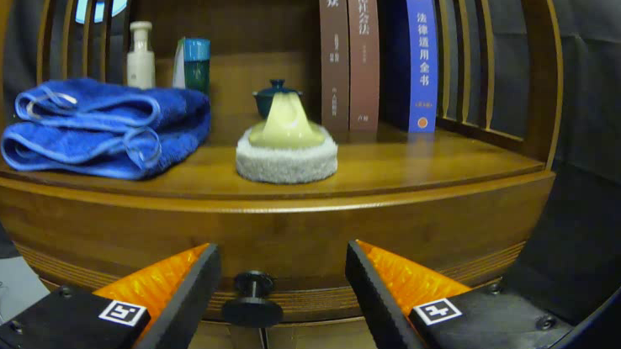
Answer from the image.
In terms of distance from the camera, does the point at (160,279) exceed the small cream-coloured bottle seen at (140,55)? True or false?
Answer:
false
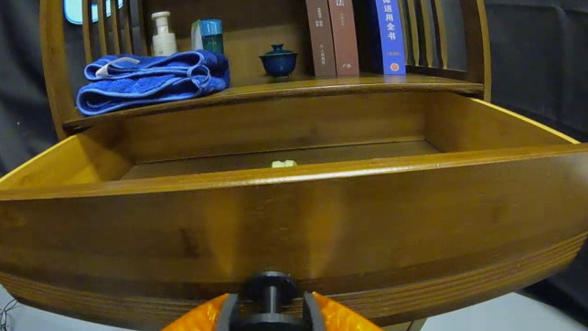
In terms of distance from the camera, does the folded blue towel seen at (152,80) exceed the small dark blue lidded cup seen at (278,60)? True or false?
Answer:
false
